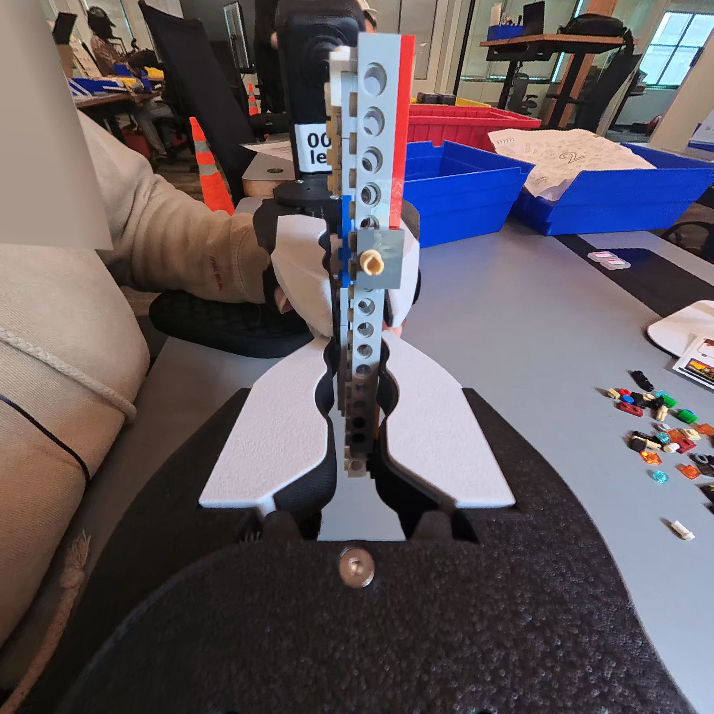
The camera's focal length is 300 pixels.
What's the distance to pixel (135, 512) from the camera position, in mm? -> 61 mm
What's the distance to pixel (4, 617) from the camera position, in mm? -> 130 mm
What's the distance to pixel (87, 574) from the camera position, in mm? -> 164 mm
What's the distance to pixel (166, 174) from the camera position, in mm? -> 3311 mm
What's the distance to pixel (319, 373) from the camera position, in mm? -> 101 mm
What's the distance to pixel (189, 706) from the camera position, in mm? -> 37 mm
